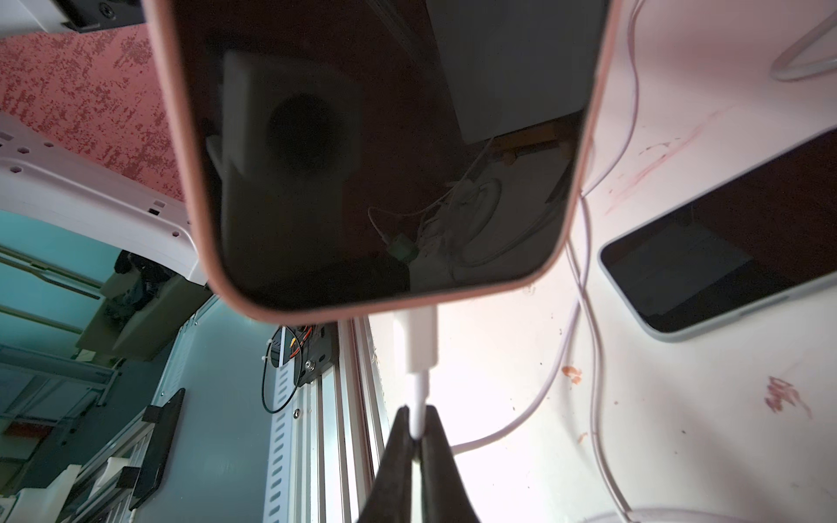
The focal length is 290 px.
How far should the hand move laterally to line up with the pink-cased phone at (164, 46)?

I'd say 1.3 inches to the left.

